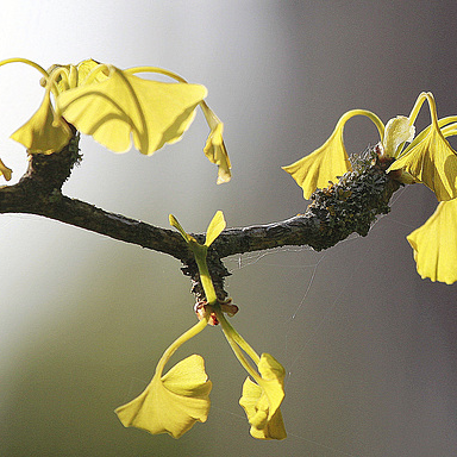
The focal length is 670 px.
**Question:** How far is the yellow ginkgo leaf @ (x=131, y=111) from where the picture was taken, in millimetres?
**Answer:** Roughly 174 mm.

